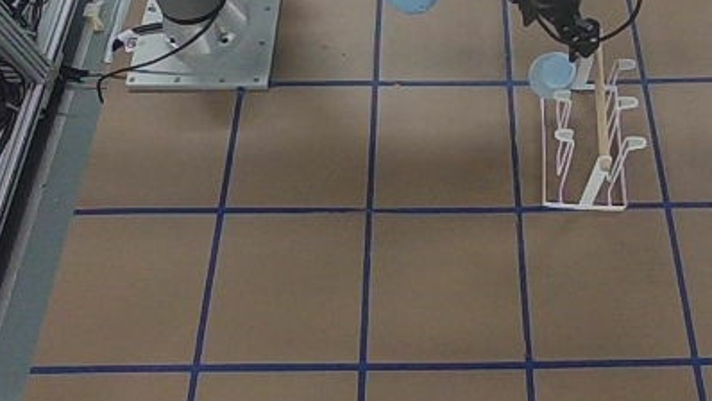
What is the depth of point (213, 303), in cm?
98.8
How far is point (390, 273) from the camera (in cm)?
101.1
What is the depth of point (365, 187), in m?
1.08
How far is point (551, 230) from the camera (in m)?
1.04
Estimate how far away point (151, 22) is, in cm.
122.4
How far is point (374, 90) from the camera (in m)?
1.17
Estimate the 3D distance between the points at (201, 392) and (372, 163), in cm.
41.9
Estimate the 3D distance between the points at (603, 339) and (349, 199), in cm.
44.2
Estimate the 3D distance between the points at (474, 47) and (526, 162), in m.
0.25
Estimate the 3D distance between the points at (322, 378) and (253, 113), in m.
0.46
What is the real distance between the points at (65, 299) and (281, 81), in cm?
47.9
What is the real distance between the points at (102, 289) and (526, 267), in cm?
64.5
